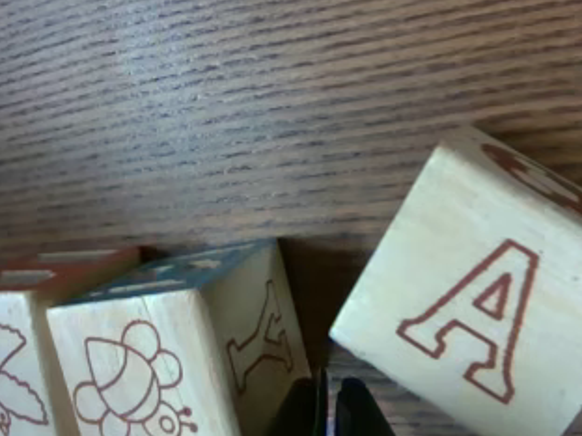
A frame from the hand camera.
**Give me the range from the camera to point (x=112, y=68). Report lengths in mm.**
Close to 120mm.

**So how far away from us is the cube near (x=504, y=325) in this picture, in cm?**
I'd say 7.0cm.

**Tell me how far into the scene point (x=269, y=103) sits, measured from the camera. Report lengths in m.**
Roughly 0.109m from the viewpoint.

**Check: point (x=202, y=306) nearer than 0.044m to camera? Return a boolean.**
false

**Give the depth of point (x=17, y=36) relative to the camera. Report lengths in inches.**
Roughly 5.0in from the viewpoint.

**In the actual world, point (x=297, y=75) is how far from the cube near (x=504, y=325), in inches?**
I get 2.2in.

